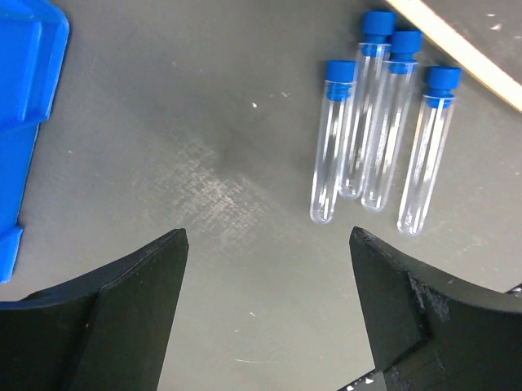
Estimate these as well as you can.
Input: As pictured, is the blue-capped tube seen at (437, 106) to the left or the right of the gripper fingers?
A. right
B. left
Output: A.
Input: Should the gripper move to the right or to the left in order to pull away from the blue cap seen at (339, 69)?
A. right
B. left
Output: B.
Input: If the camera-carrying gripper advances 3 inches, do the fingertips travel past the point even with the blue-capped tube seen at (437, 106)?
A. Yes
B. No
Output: A.
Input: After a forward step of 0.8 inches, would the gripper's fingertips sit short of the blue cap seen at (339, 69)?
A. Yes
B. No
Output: A.
